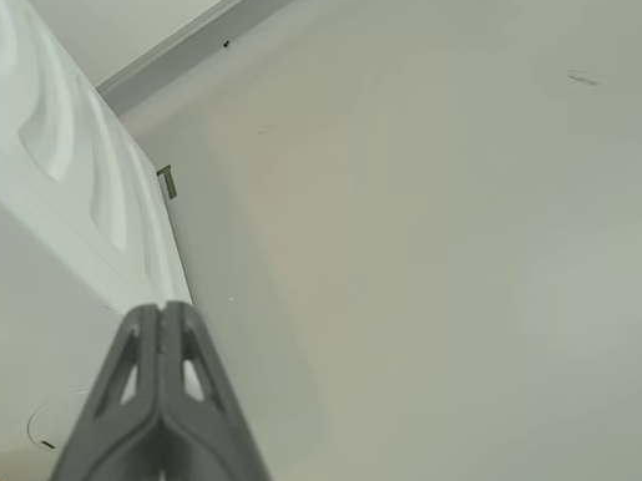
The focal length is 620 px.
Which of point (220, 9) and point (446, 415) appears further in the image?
point (220, 9)

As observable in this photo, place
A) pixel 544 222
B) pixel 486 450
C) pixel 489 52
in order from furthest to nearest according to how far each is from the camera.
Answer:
pixel 489 52 > pixel 544 222 > pixel 486 450

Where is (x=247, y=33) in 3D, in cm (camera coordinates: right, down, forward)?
(-12.5, -35.1, 103.4)

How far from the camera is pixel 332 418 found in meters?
0.543

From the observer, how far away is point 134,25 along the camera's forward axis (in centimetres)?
88.6

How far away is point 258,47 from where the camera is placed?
98.3 centimetres

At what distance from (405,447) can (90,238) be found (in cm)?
29.4

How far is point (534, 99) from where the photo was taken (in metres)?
0.693

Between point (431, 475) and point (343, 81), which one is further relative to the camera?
point (343, 81)

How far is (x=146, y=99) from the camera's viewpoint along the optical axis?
1.027 m

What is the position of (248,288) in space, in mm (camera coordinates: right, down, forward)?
(-80, 52, 672)

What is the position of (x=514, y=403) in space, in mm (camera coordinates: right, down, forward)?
(138, 121, 502)

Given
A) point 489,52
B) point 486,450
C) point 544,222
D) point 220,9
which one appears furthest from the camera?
point 220,9

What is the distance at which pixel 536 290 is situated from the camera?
556 millimetres

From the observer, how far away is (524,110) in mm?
689

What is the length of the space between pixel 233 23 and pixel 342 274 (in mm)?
580

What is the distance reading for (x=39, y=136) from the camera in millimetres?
449

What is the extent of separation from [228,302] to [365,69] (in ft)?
1.215

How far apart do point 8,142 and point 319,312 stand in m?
0.341

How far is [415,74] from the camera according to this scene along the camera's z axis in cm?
79.2

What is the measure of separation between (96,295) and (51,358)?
0.075m

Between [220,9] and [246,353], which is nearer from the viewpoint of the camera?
[246,353]

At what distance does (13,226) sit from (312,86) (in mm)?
569
